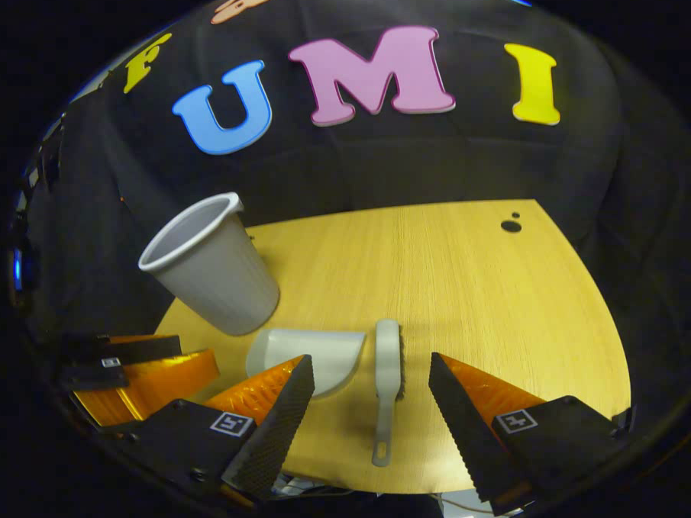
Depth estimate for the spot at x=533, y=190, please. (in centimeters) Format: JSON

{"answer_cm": 49.8}

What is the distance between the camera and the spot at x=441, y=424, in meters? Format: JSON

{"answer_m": 0.218}

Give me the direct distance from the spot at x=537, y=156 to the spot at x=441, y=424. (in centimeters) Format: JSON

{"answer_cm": 67.0}

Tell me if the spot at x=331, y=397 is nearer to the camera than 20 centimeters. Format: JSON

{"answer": false}

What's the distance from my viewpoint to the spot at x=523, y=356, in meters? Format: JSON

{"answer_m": 0.254}

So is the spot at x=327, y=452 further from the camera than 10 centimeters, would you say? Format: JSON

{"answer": true}

